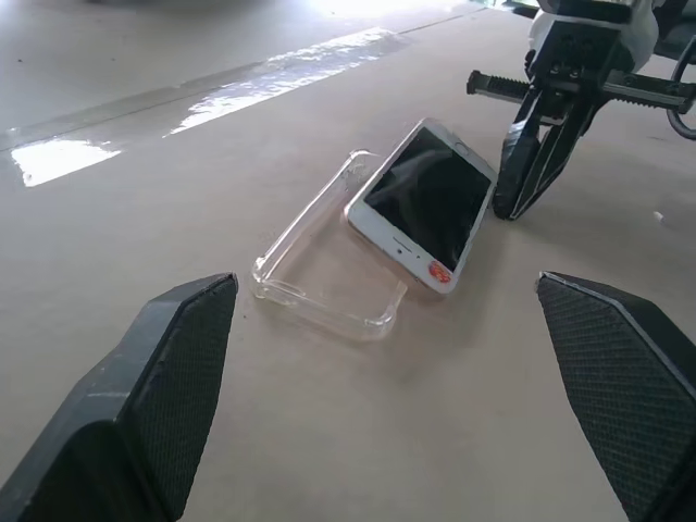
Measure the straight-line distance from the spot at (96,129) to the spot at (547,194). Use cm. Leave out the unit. 25.4
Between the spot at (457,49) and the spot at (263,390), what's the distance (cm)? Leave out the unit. 42.0
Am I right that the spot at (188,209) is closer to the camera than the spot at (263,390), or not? No
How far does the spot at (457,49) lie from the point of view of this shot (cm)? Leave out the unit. 43.3
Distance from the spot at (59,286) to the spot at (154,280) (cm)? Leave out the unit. 3.2
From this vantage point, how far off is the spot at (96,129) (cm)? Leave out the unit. 22.9
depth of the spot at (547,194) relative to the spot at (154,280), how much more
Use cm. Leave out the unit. 8.6
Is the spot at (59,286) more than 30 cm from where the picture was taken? No
